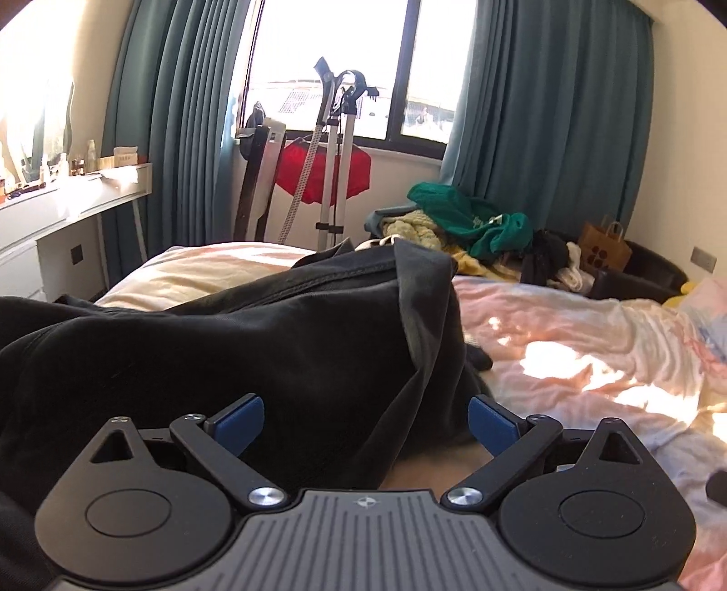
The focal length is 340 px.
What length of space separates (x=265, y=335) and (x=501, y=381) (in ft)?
1.01

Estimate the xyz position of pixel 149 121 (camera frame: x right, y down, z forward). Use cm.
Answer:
(-116.5, -105.8, 131.7)

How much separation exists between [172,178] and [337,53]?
1.11 meters

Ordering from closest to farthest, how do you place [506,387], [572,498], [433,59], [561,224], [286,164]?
1. [572,498]
2. [506,387]
3. [286,164]
4. [433,59]
5. [561,224]

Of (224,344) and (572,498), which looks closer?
(572,498)

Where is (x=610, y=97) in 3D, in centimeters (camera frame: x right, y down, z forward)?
(143.1, -130.3, 128.6)

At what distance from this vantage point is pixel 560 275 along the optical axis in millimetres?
1284

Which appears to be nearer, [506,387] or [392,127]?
[506,387]

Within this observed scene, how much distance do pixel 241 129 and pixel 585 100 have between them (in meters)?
1.92

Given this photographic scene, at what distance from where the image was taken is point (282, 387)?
219mm

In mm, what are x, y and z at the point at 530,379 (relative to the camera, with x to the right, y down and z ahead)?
(220, 82, 418)

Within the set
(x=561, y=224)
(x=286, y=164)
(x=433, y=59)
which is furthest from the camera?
(x=561, y=224)

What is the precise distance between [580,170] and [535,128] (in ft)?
1.28

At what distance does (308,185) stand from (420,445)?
115.6 centimetres

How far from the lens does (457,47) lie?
1.39 m

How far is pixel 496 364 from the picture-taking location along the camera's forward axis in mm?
440

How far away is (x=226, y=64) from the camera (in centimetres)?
120.0

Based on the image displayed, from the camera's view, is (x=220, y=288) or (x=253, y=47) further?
(x=253, y=47)

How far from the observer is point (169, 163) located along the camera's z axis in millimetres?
1417

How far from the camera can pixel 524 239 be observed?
1.28m

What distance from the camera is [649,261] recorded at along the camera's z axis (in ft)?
4.55

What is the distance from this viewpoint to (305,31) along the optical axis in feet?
4.47

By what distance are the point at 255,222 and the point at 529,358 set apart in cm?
92.8
